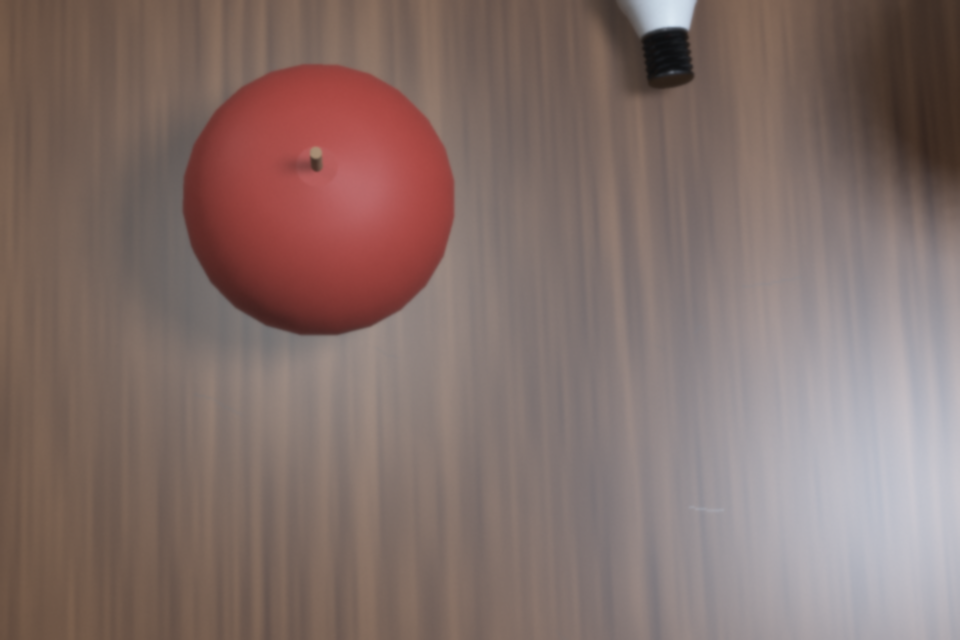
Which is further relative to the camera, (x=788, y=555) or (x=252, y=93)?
(x=788, y=555)

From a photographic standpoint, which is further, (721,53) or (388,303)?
(721,53)

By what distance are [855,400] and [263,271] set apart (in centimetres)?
15.1

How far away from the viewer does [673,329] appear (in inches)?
16.58

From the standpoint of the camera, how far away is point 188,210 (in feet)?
1.243

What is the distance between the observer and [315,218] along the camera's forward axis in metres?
0.363

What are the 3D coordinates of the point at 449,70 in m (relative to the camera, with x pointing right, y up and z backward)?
(-0.008, 0.062, -0.430)

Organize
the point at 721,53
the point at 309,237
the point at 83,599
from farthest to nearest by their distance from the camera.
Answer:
the point at 721,53 → the point at 83,599 → the point at 309,237

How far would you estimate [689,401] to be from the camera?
0.418 meters

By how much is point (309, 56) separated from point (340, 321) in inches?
3.25

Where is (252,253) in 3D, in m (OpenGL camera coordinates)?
(-0.049, 0.014, -0.367)

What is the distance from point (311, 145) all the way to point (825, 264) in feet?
0.455

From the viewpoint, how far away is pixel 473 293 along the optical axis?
0.419m

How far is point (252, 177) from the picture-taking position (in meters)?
0.365

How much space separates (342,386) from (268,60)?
84 millimetres

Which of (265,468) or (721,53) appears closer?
(265,468)

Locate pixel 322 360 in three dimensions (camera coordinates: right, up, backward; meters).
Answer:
(-0.038, -0.010, -0.414)

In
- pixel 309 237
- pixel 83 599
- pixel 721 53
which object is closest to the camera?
pixel 309 237

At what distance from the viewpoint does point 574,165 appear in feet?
1.402

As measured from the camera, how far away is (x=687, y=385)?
1.374 ft

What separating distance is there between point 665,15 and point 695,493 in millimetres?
116

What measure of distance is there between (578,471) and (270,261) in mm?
96

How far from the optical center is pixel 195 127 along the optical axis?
0.422 meters
